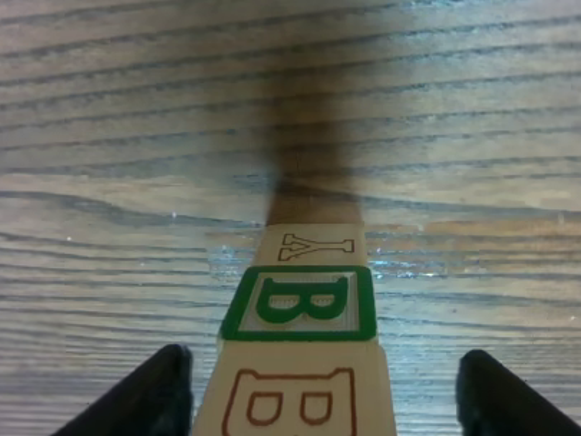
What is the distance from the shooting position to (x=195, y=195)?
0.464ft

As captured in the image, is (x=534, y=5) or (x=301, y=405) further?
(x=534, y=5)

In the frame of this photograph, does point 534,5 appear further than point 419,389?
No

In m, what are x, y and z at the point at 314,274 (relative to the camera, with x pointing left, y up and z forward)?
(-0.006, -0.013, 0.106)

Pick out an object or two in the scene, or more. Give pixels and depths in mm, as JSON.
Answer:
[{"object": "tower", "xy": [299, 340], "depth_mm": 85}]

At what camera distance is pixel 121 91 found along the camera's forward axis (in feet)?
0.433

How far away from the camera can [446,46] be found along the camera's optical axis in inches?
4.64

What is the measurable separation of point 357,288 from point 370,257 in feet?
0.145

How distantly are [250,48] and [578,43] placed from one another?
3.43 inches

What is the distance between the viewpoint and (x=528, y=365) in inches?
6.01

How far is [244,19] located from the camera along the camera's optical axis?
121 millimetres

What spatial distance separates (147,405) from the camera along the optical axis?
76mm

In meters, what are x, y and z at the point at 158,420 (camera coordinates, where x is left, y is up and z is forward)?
(0.022, -0.034, 0.081)

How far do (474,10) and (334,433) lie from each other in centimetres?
10.5

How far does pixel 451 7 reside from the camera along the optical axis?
114mm

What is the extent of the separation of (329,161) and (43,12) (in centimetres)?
8.5

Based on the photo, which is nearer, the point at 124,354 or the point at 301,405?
the point at 301,405

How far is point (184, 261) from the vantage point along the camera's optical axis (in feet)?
0.492
